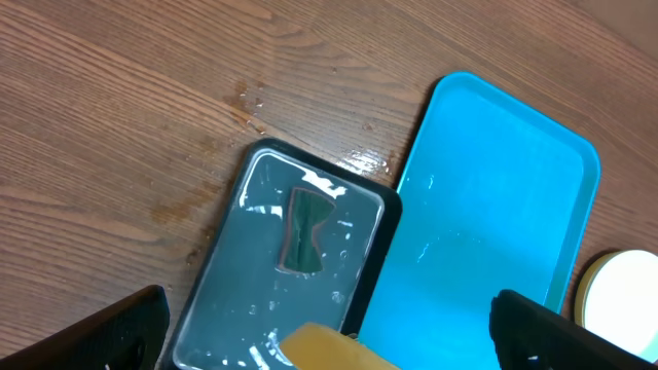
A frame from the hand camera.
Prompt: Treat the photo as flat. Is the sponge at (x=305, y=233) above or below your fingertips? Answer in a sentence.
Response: In the photo, the sponge at (x=305, y=233) is above the fingertips.

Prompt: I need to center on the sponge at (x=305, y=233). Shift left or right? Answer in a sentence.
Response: Horizontally, the sponge at (x=305, y=233) is offset from the gripper to the left.

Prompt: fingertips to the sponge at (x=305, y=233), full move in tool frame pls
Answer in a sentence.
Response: The fingertips will meet the sponge at (x=305, y=233) after a gripper-frame move of 2.8 centimetres left, 15.0 centimetres down and 25.5 centimetres forward.

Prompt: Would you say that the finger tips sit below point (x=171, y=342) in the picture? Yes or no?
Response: No.

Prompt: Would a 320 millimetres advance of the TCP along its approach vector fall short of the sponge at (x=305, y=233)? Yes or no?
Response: No.

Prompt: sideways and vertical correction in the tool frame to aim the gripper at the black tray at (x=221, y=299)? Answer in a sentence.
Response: To center the black tray at (x=221, y=299) on the tool axis, the gripper moves 11.9 centimetres left and 20.0 centimetres down.

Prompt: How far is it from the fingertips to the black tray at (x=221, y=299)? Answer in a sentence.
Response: The black tray at (x=221, y=299) is located 30.8 centimetres from the end effector's fingertips.

